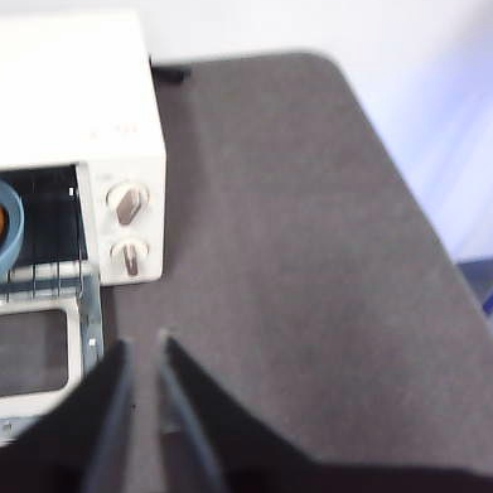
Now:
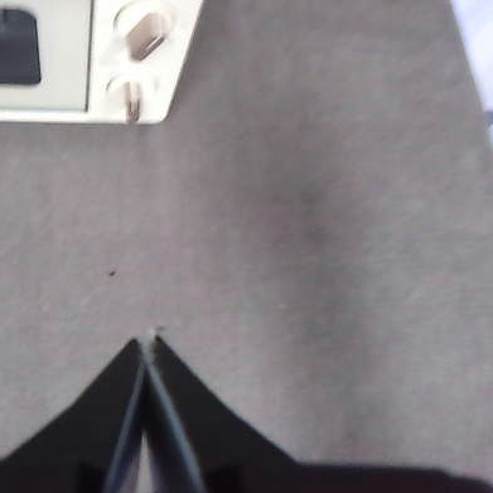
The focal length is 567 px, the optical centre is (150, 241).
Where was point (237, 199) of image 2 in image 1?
[233, 332]
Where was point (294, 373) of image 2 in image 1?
hidden
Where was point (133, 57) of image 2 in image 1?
[122, 223]
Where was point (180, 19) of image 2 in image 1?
[153, 191]
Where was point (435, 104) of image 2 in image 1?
[393, 237]
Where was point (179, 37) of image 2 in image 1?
[156, 205]
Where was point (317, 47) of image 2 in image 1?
[283, 207]
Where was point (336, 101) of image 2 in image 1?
[306, 245]
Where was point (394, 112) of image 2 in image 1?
[357, 248]
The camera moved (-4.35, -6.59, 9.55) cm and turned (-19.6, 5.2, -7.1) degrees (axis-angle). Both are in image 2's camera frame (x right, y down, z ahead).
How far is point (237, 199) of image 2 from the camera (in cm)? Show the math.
In image 1: (233, 332)
Lens distortion: small
Without the rotation = (233, 332) rotated by (19.6, -5.2, 7.1) degrees = (181, 143)
Parallax in x = 181 − 237 = -56 px
Pixels from centre = 181 − 150 = 31 px
Depth = (focal length × move right − pixels from centre × move ahead) / parallax = (567 × (-4.35) − 31 × 9.55) / (-56) = (-2466.45 − 296.05) / (-56) = -2762.5 / (-56) = 49.3 cm
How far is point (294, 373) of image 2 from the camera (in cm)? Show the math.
In image 1: hidden, so can't triangulate
Depth ≈ 45.6 cm
